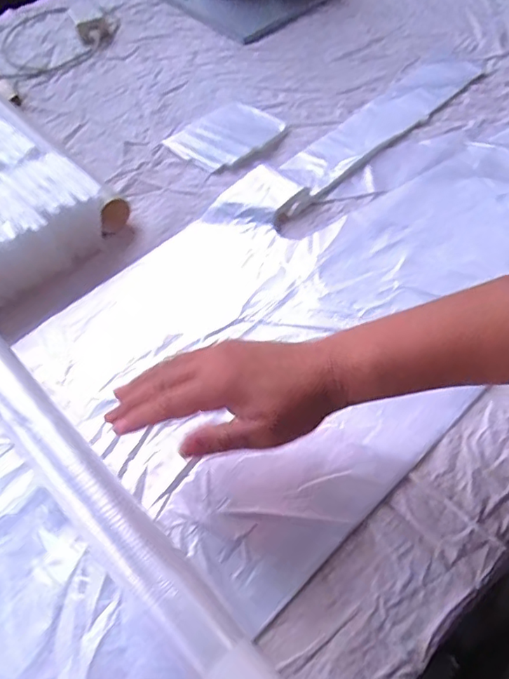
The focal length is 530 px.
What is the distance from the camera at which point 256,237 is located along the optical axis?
1.686 feet

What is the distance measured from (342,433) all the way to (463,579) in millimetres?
124

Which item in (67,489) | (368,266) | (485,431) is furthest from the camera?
(368,266)

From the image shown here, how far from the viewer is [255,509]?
1.213 ft

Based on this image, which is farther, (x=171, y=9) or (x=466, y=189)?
(x=171, y=9)

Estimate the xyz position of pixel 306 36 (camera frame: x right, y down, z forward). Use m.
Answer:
(0.070, -0.412, 0.717)

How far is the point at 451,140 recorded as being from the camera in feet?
1.866

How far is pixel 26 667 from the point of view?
32.5 centimetres

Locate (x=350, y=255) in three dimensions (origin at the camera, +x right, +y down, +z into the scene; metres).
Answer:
(0.091, -0.079, 0.494)

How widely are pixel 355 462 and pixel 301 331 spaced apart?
12.2cm

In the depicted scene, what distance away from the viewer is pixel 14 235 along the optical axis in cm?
45.4

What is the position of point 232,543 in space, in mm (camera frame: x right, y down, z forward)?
(-15, 140, 359)

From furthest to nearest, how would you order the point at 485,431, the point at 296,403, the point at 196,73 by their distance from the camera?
the point at 196,73 → the point at 485,431 → the point at 296,403

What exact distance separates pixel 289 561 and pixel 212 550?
0.053 metres

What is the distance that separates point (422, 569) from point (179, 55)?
687mm

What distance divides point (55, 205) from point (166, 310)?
0.138 m

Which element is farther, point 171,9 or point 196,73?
point 171,9

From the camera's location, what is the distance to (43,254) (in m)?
0.479

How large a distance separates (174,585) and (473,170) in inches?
18.69

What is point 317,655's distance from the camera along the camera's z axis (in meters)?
0.324

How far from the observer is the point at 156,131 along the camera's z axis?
625 mm

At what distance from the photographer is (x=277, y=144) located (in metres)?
0.586

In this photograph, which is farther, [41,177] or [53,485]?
[41,177]
